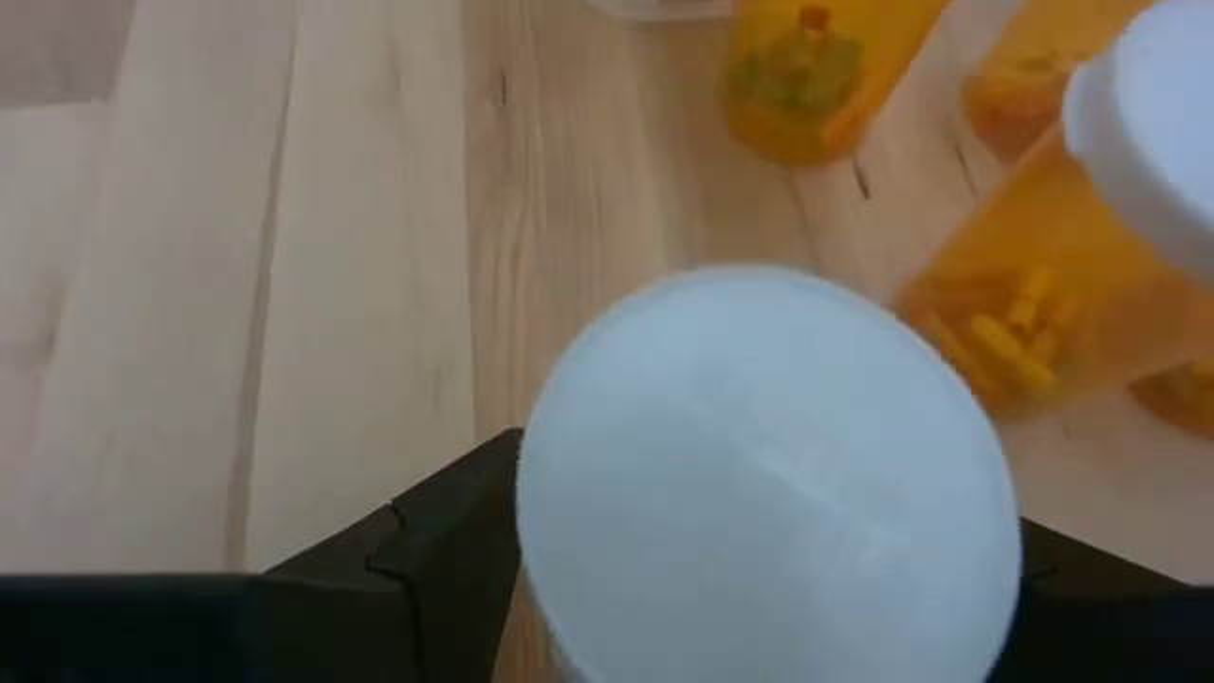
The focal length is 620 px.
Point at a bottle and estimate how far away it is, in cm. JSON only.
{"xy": [1059, 300], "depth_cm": 9.6}
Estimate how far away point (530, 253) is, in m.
0.14
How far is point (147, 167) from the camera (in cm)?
14.4
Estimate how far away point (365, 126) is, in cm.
15.0
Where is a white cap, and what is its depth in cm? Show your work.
Location: (769, 524)
Edges: (518, 475), (1008, 475)
Apparent size = 1008 - 518 = 490 px
Physical size: about 4.6 cm
Distance from the camera = focal length * physical size / apparent size = 620 * 4.6 / 490 = 5.8 cm
